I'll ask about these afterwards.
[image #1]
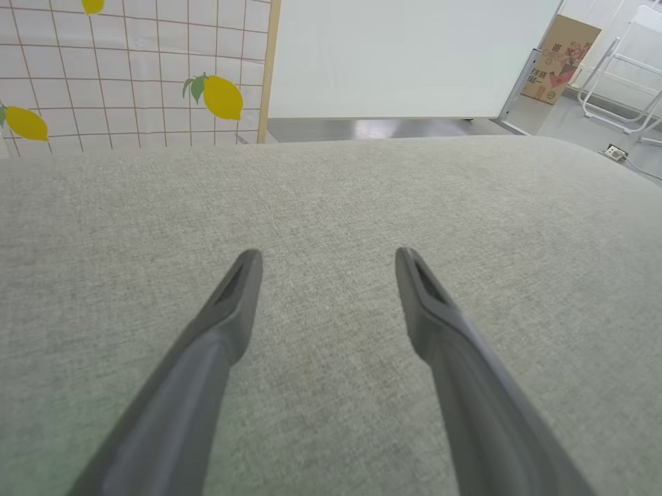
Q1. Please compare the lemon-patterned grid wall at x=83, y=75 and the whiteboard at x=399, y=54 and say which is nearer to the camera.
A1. The lemon-patterned grid wall.

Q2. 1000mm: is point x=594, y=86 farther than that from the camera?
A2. Yes.

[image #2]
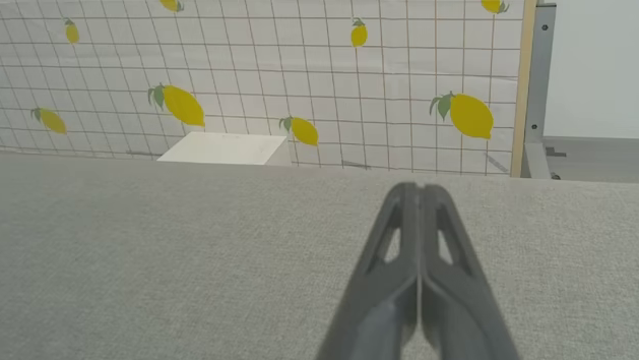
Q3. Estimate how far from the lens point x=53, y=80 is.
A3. 1096mm.

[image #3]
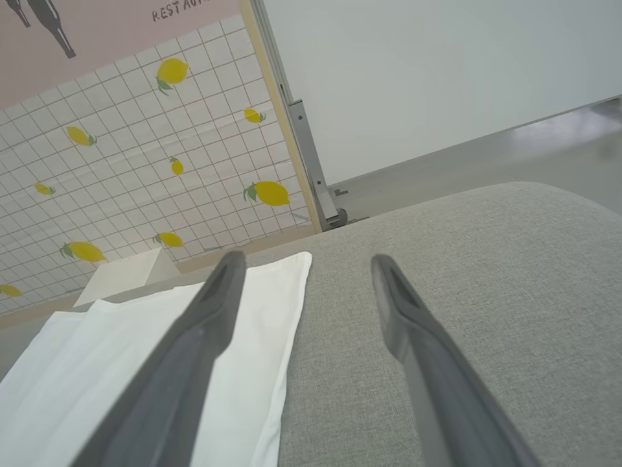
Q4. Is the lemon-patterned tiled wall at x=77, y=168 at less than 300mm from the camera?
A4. No.

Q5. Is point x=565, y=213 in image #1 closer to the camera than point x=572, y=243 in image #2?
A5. Yes.

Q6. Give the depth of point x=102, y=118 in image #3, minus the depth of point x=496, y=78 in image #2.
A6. -113mm.

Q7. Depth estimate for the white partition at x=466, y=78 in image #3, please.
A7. 880mm.

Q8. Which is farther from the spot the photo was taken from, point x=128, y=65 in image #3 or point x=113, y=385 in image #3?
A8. Point x=128, y=65 in image #3.

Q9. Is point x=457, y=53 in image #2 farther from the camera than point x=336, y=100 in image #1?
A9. No.

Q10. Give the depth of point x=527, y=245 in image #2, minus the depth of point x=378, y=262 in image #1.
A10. 163mm.

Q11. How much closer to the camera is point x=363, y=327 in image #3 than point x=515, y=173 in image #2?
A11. 600mm.

